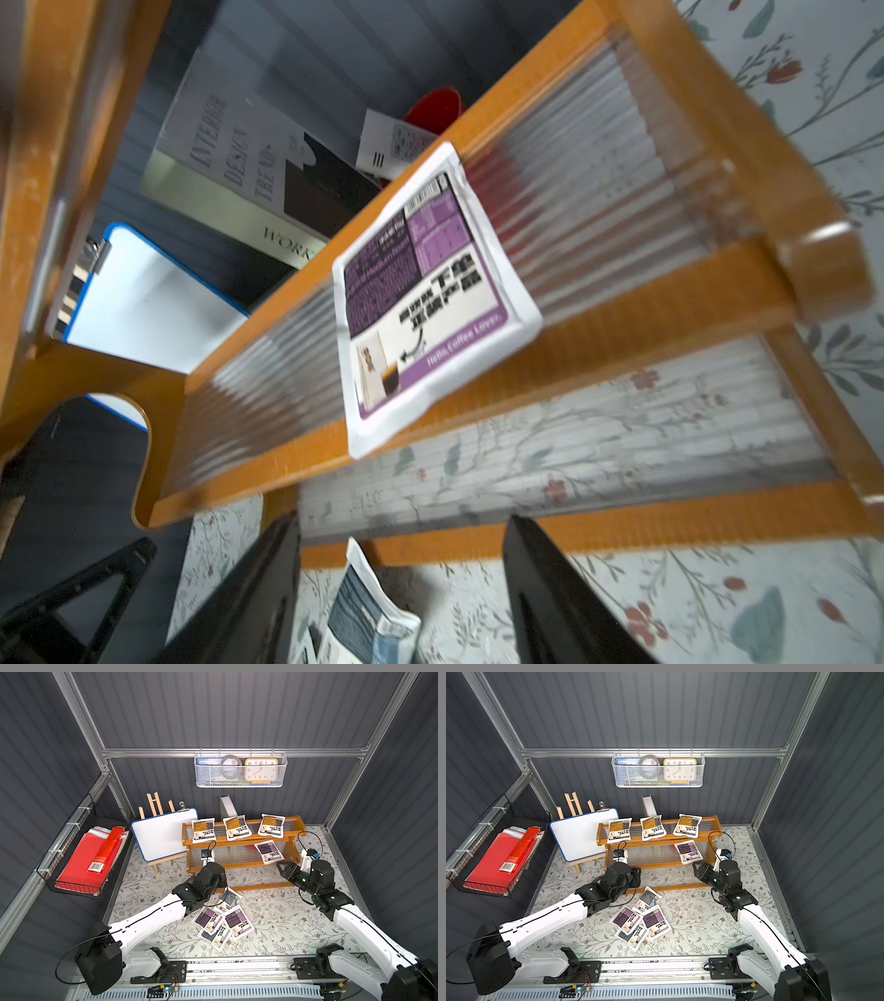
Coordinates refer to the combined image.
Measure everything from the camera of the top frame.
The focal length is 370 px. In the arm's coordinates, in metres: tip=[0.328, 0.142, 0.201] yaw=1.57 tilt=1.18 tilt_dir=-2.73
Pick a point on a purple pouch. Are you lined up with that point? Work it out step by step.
Purple pouch: pixel (424, 300)
Spot straight below the gripper: (634, 554)
Error right in the picture ≈ -0.014 m
Error up in the picture ≈ 0.089 m
Picture right, in the arm's axes = (cos(yaw), sin(yaw)) = (cos(1.57), sin(1.57)) = (0.001, 1.000)
Picture up, in the arm's axes = (-sin(yaw), cos(yaw)) = (-1.000, 0.001)
Move = error right · picture right + error up · picture up = -0.014 · (0.001, 1.000) + 0.089 · (-1.000, 0.001) = (-0.089, -0.014) m
Goal = tip + move = (0.328, 0.142) + (-0.089, -0.014) = (0.239, 0.128) m
Length of the move = √((-0.089)² + (-0.014)²) = 0.090 m
Lined up (within 0.02 m)? 0.090 ≥ 0.02, so no
